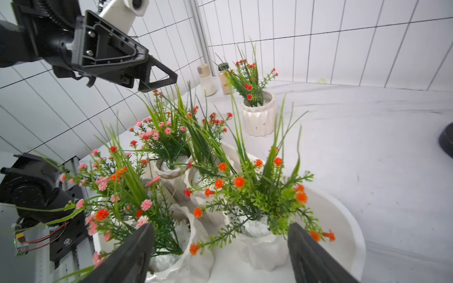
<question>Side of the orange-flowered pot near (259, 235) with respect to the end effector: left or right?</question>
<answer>Right, that's it.</answer>
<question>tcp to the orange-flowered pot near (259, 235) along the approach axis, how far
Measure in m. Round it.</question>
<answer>Around 0.05 m to go.</answer>
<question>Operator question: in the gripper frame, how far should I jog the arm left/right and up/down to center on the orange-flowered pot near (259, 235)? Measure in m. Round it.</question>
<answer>Shift 0.04 m right and 0.08 m down.</answer>
